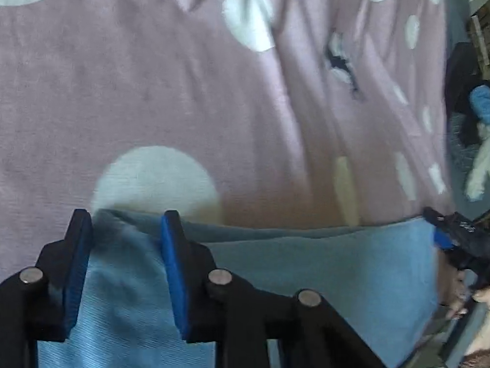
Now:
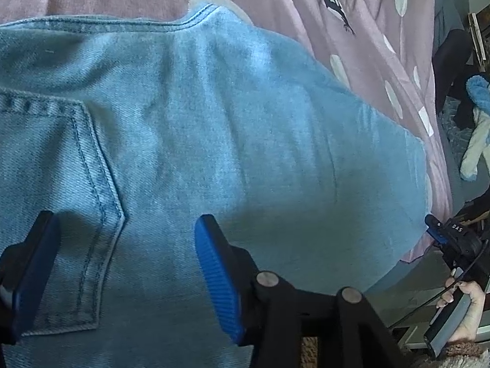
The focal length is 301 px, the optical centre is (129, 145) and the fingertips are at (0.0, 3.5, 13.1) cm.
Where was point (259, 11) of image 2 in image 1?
[228, 145]
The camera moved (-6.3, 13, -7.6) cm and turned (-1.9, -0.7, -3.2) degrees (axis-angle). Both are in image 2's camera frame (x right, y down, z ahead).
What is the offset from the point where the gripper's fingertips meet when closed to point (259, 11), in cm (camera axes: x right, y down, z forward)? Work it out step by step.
Match in image 1: (228, 145)
Lens distortion: too large to triangulate
Depth by eye ≈ 25.0 cm
Right of the camera ≈ 12.5 cm
Down from the camera ≈ -12.9 cm
Offset = (right, down, depth) - fingertips = (12.5, -12.9, 25.0) - (0.0, 3.5, 13.1) = (12.5, -16.4, 11.9) cm
Between the fingers? no
